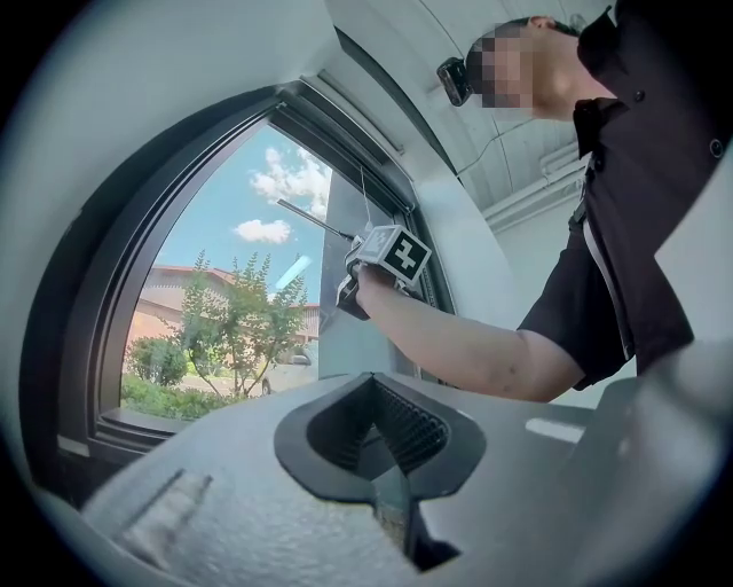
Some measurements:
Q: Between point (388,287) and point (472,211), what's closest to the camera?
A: Point (388,287).
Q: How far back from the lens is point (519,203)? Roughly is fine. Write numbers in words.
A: One thousand four hundred thirty-one millimetres.
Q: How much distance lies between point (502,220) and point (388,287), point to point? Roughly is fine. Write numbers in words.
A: Two thousand one hundred sixty-one millimetres.
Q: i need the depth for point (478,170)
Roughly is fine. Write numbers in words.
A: One thousand four hundred twenty-two millimetres.
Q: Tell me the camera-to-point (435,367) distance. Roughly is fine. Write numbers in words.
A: One hundred ninety-eight millimetres.
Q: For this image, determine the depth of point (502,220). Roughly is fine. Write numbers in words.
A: One thousand six hundred twenty-seven millimetres.
